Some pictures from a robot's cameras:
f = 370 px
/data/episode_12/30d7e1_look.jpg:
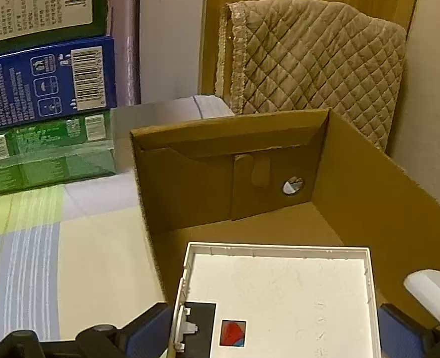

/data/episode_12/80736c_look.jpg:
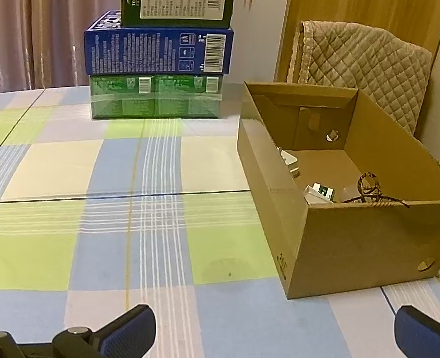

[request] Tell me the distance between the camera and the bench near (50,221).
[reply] around 18.9 inches
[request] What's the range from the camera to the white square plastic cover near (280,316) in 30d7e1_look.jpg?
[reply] around 5.8 inches
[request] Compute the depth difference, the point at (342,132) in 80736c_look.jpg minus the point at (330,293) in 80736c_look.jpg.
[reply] around 10.6 inches
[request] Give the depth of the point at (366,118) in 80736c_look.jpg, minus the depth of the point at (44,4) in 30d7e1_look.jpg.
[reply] 10.2 inches
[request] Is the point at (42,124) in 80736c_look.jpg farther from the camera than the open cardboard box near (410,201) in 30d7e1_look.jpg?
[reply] yes
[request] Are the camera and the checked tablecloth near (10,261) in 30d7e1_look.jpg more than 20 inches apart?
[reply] no
